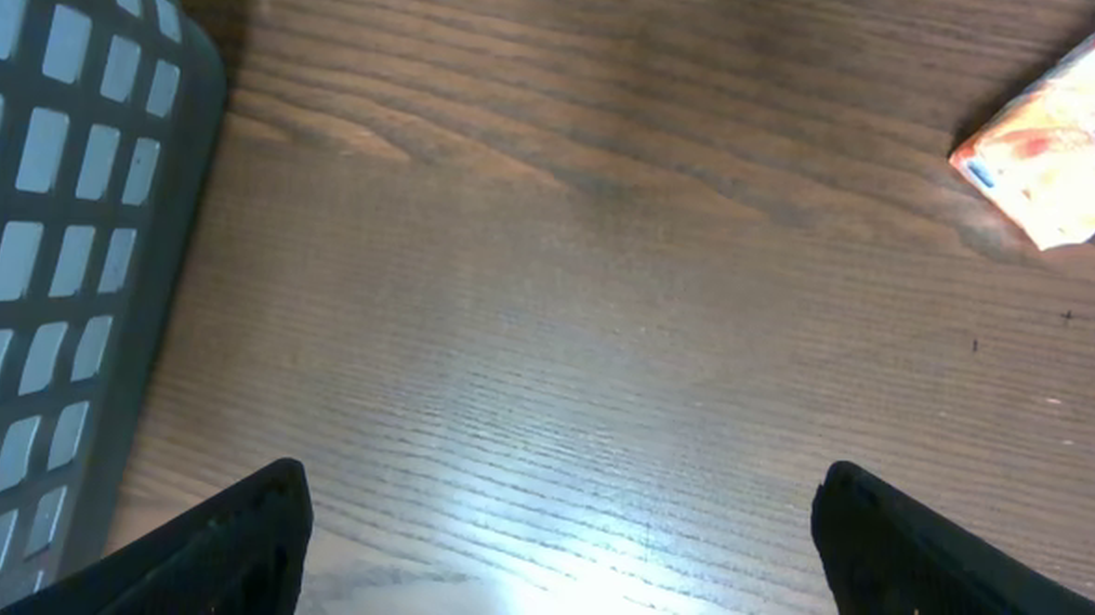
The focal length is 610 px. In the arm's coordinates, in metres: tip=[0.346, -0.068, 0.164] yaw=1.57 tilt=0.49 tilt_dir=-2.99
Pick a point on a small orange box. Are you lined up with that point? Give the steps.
Small orange box: pixel (1060, 142)
Spot straight below the gripper: (588, 368)
Gap right in the image ≈ 0.180 m
Gap up in the image ≈ 0.091 m
Image right, in the arm's axes = (cos(yaw), sin(yaw)) = (cos(1.57), sin(1.57)) = (0.001, 1.000)
Image up, in the arm's axes = (-sin(yaw), cos(yaw)) = (-1.000, 0.001)
Move = gap right × image right + gap up × image up = 0.180 × (0.001, 1.000) + 0.091 × (-1.000, 0.001) = (-0.091, 0.180) m
Goal = tip + move = (0.346, -0.068) + (-0.091, 0.180) = (0.255, 0.112) m
Distance to move = √((-0.091)² + 0.180²) = 0.202 m
Lined up (within 0.02 m)? 0.202 ≥ 0.02, so no
